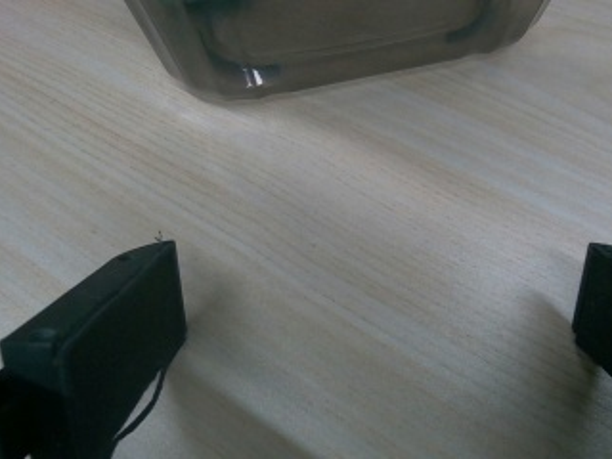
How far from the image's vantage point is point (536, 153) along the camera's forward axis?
11.6cm

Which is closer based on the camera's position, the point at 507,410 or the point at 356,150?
the point at 507,410

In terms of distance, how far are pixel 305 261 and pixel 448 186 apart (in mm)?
45

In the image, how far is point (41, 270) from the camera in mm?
111

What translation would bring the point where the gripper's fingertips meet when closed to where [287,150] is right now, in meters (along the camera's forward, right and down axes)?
(0.012, -0.024, -0.030)

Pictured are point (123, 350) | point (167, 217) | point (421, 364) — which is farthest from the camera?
point (167, 217)

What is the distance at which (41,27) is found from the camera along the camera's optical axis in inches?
6.09

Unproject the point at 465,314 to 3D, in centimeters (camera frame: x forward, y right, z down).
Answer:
(9.7, 3.9, 2.1)

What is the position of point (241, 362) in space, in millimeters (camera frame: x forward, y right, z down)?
(97, -14, 30)

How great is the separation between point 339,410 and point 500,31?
130 millimetres

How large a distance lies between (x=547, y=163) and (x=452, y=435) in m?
0.079

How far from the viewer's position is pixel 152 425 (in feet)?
0.304

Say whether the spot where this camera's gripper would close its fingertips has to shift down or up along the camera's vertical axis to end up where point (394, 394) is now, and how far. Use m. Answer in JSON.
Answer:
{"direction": "down", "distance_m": 0.030}

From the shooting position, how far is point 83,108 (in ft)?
0.445

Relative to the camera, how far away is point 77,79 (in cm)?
14.2

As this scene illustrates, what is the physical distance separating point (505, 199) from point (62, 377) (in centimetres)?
10.5

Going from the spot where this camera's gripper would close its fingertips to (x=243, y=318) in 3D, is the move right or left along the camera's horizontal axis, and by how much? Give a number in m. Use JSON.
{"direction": "left", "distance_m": 0.033}

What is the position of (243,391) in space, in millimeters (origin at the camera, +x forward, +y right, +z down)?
(94, -14, 36)

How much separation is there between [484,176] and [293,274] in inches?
2.37

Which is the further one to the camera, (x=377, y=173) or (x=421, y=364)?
(x=377, y=173)

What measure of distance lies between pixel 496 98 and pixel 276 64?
0.232ft

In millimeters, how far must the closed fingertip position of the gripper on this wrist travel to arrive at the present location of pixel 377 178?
21

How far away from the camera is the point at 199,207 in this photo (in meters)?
0.116

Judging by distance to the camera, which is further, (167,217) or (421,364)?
(167,217)

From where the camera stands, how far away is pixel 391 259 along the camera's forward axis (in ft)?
0.344

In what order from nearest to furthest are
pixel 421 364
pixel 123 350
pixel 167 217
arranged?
pixel 123 350
pixel 421 364
pixel 167 217

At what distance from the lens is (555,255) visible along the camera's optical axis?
101 millimetres
